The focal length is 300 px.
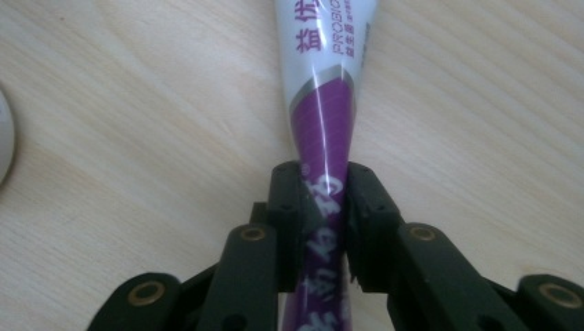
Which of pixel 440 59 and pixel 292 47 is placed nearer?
pixel 292 47

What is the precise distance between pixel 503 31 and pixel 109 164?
176mm

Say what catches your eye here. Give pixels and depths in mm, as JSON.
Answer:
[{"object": "tube", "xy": [317, 104], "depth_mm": 85}]

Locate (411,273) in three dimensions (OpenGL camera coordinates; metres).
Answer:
(0.024, -0.022, -0.061)

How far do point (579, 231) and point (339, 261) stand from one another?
12.3 centimetres

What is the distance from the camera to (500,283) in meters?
0.129

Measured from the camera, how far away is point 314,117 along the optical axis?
0.085 m

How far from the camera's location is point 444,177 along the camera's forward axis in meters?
0.128

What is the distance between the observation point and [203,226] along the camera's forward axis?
0.122m

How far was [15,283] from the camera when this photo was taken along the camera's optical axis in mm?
118

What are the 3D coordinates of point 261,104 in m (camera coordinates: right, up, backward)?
(-0.013, 0.025, -0.123)

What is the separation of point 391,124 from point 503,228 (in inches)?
2.63

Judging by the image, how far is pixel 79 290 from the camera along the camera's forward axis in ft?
0.392

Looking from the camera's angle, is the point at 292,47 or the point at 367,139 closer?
the point at 292,47

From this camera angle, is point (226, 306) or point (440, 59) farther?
point (440, 59)

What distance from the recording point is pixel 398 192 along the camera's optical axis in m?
0.126

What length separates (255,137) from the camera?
0.404ft

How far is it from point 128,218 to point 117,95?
50 mm
